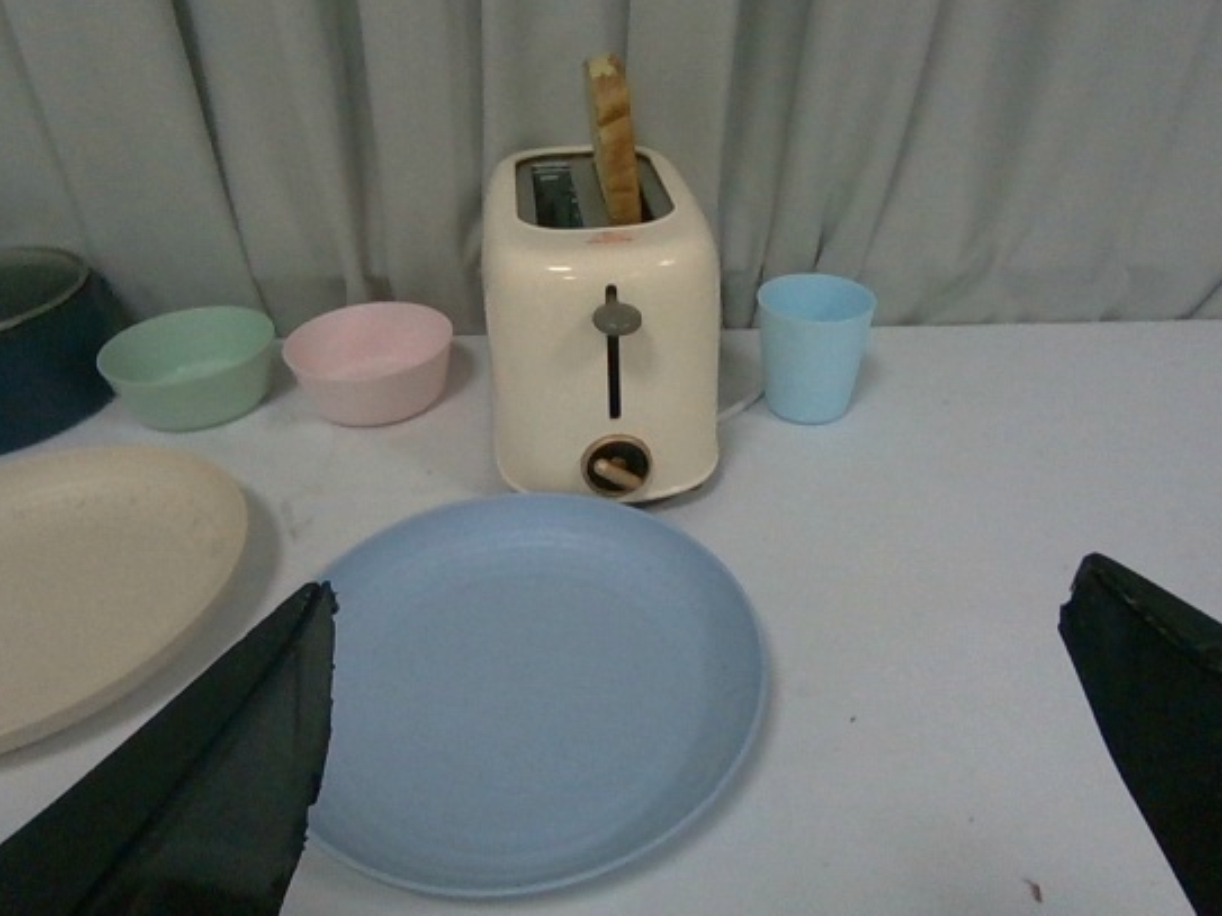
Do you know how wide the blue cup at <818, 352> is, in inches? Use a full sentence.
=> The real width of the blue cup at <818, 352> is roughly 2.6 in.
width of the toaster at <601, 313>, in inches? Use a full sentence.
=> The toaster at <601, 313> is approximately 5.0 in in width.
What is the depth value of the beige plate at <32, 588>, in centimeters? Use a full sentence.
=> The camera is separated from the beige plate at <32, 588> by 47.5 cm.
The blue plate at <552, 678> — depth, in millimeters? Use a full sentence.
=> The blue plate at <552, 678> is at a depth of 416 mm.
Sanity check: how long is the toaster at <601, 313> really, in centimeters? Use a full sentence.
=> Measured along its longest side, the toaster at <601, 313> is about 19.0 cm.
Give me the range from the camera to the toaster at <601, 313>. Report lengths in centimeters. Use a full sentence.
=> From the lens, the toaster at <601, 313> is about 44.5 cm away.
